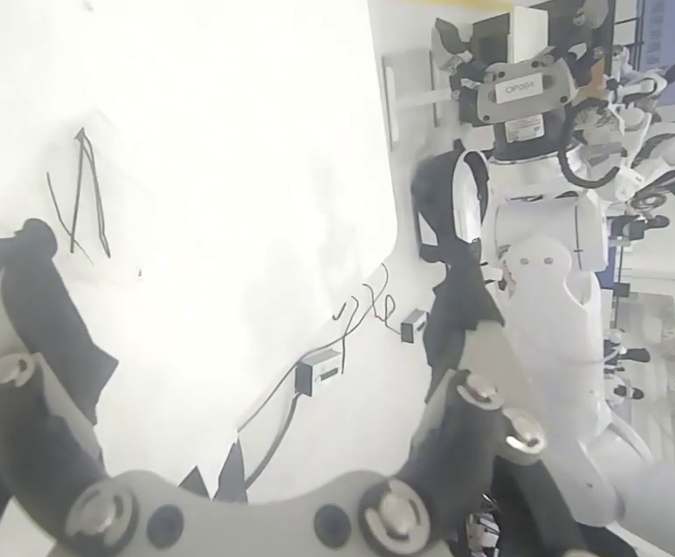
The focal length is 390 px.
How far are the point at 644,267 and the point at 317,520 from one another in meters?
6.762

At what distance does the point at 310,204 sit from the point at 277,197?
0.071 meters

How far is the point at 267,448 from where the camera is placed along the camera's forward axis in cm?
160.9

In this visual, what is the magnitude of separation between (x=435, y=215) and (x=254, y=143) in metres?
2.140

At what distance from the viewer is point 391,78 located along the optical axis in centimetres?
218.7

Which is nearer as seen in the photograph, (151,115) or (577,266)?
(151,115)

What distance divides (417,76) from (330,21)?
219.2cm

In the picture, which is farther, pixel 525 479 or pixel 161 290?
pixel 161 290

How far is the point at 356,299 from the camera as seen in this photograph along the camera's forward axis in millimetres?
2109

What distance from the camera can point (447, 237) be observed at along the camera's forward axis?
246.6 cm

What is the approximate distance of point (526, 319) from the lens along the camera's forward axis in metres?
0.456

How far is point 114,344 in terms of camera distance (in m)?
0.294

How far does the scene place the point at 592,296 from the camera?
1.460 feet

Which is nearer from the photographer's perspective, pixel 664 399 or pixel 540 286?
pixel 540 286

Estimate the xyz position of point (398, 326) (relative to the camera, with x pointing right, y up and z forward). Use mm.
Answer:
(337, -278, 2571)

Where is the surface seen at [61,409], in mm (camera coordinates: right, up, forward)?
(-55, -26, 70)

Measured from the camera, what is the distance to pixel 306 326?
1.756 feet
